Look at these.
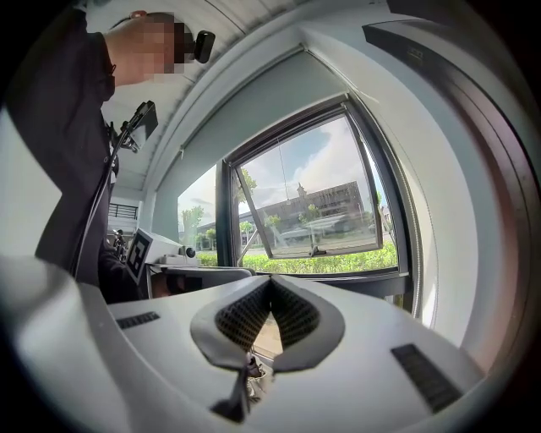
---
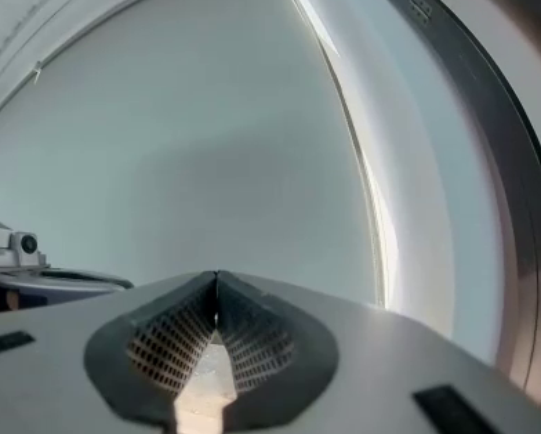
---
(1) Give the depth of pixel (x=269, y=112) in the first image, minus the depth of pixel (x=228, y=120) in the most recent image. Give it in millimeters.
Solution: 114 mm
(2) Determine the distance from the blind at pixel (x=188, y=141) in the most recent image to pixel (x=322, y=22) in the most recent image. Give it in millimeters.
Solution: 533 mm
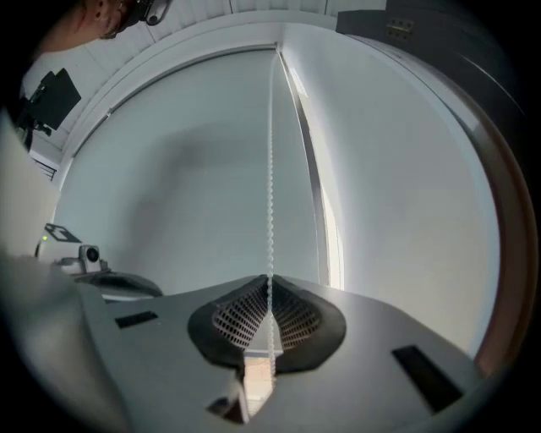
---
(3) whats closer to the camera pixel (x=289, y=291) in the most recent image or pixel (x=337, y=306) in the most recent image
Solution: Pixel (x=337, y=306) in the most recent image
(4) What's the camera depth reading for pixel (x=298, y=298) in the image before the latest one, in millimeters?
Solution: 88 mm
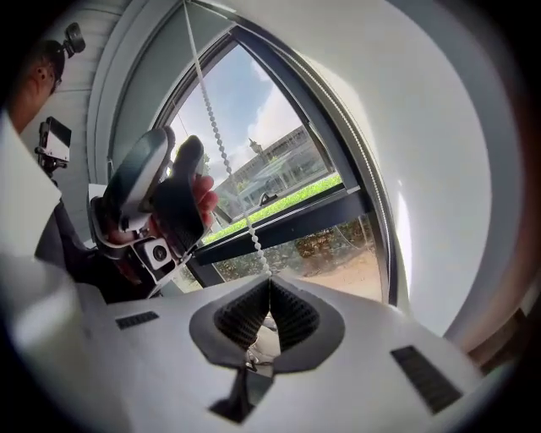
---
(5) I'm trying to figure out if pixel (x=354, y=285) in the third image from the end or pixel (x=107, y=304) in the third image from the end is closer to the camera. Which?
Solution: Pixel (x=107, y=304) in the third image from the end
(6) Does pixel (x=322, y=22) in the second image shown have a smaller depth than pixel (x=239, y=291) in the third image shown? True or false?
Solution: False
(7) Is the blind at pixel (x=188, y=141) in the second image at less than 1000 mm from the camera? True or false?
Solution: True
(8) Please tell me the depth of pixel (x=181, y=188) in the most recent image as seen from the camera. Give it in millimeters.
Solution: 114 mm
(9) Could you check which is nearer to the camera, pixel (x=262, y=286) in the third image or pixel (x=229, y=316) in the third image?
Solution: Pixel (x=229, y=316) in the third image
